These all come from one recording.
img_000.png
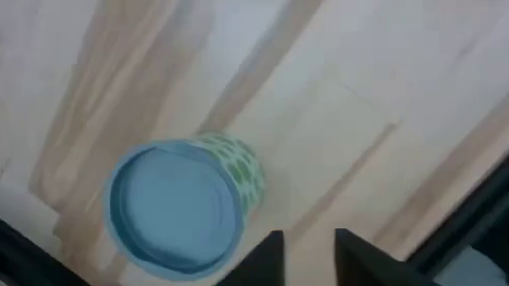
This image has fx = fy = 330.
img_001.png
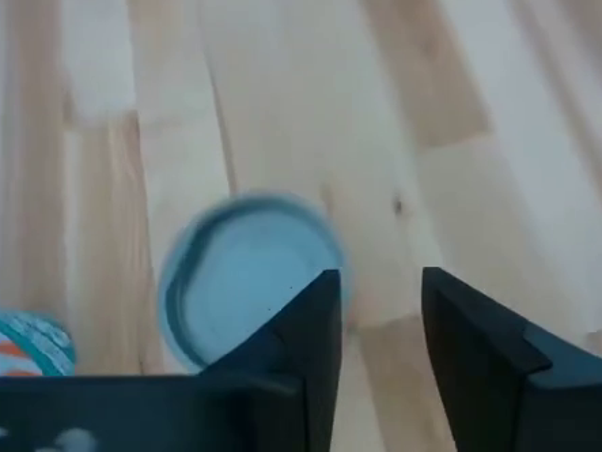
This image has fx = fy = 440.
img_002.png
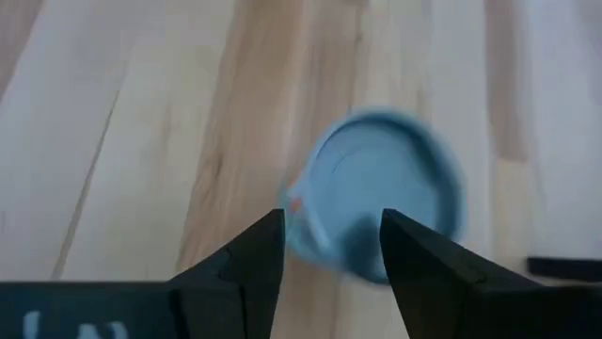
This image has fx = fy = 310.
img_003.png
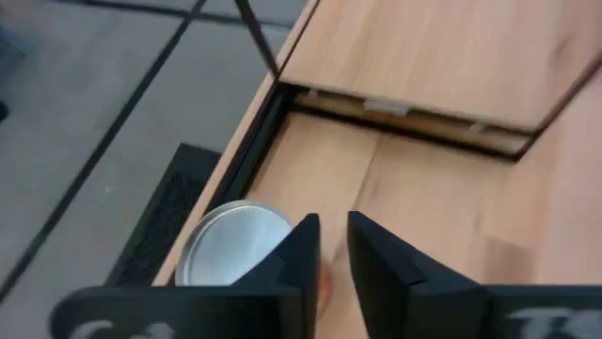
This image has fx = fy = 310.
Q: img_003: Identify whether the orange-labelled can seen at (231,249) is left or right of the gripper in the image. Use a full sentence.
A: To grasp the orange-labelled can seen at (231,249), the jaws have to slide left.
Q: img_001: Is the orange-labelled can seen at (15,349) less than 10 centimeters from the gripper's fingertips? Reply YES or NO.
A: NO
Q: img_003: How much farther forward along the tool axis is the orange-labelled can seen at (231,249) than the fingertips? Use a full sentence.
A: Depth-wise, along the approach, the orange-labelled can seen at (231,249) lies in front of the fingers by 3.9 centimeters.
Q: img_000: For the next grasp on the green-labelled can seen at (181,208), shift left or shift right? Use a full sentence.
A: Relative to my fingers, the green-labelled can seen at (181,208) is on my left.
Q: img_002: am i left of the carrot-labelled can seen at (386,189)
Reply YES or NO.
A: YES
